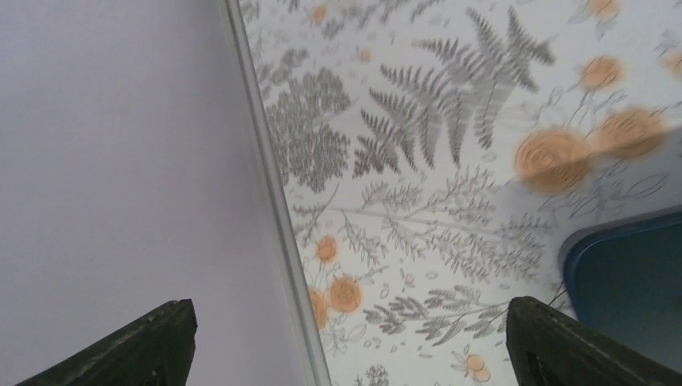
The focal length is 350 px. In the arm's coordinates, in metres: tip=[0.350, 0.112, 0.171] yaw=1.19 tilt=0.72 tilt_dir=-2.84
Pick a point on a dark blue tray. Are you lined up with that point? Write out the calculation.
Dark blue tray: pixel (623, 260)
Spot straight below the gripper: (466, 263)
Offset right in the image ~ 0.084 m
Offset up in the image ~ 0.005 m
Image right, in the arm's axes = (cos(yaw), sin(yaw)) = (cos(1.19), sin(1.19)) = (0.372, 0.928)
Image up, in the arm's axes = (-sin(yaw), cos(yaw)) = (-0.928, 0.372)
Move = offset right * image right + offset up * image up = 0.084 * (0.372, 0.928) + 0.005 * (-0.928, 0.372) = (0.027, 0.080) m
New position = tip + move = (0.350, 0.112) + (0.027, 0.080) = (0.377, 0.192) m
Length of the move = sqrt(0.027**2 + 0.080**2) = 0.084 m
Lined up (within 0.02 m)? 0.084 >= 0.02, so no
